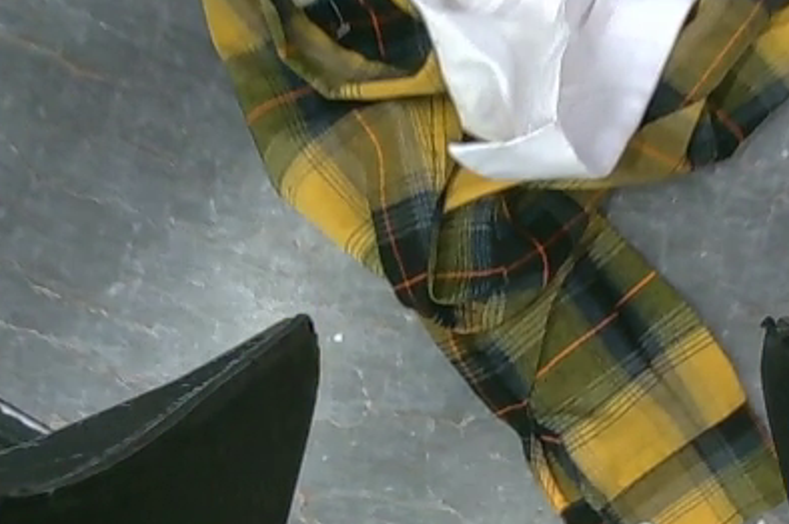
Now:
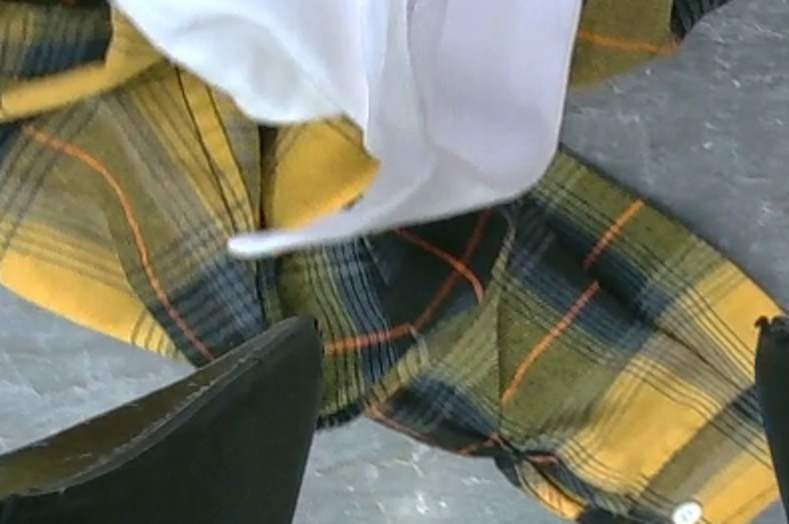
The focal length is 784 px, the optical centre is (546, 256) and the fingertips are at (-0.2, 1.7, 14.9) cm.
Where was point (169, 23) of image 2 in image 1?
[456, 59]
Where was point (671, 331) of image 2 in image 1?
[659, 372]
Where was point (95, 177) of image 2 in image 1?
[370, 147]
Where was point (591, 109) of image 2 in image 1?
[635, 212]
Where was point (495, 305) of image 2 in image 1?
[551, 301]
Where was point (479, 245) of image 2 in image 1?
[554, 243]
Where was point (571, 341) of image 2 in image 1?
[592, 349]
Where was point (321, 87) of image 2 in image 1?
[506, 113]
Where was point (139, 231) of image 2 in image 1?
[384, 173]
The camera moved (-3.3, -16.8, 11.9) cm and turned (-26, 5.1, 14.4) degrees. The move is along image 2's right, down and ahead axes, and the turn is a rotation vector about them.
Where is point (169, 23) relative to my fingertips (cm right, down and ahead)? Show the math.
Match in image 1: (456, 59)
Lens distortion: small
With the camera's turn undone = (456, 59) rotated by (26, -5.1, -14.4) degrees = (238, -357)
Parallax in y = -357 - 23 = -380 px
Pixels from centre = -357 - 256 = -613 px
Depth = (focal length * move down - pixels from centre * move ahead) / parallax = (784 * (-16.8) - (-613) * 11.9) / (-380) = (-13171.2 - (-7294.7)) / (-380) = -5876.5 / (-380) = 15.5 cm
Right of the camera = (x - centre x) * depth / focal length = (169 - 546) * 15.5 / 784 = -7.5 cm
Down from the camera = (y - centre y) * depth / focal length = (23 - 256) * 15.5 / 784 = -4.6 cm
Offset = (right, down, depth) - fingertips = (-7.5, -4.6, 15.5) - (-0.2, 1.7, 14.9) = (-7.3, -6.3, 0.6) cm
Would closing now pinch that exact spot? no
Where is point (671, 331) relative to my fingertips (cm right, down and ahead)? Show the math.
Match in image 1: (659, 372)
Lens distortion: small
With the camera's turn undone = (659, 372) rotated by (26, -5.1, -14.4) degrees = (571, -13)
Parallax in y = -13 - 331 = -344 px
Pixels from centre = -13 - 256 = -269 px
Depth = (focal length * move down - pixels from centre * move ahead) / parallax = (784 * (-16.8) - (-269) * 11.9) / (-344) = (-13171.2 - (-3201.1)) / (-344) = -9970.1 / (-344) = 29.0 cm
Right of the camera = (x - centre x) * depth / focal length = (671 - 546) * 29.0 / 784 = 4.6 cm
Down from the camera = (y - centre y) * depth / focal length = (331 - 256) * 29.0 / 784 = 2.8 cm
Offset = (right, down, depth) - fingertips = (4.6, 2.8, 29.0) - (-0.2, 1.7, 14.9) = (4.8, 1.1, 14.1) cm
Would closing now pinch that exact spot? no
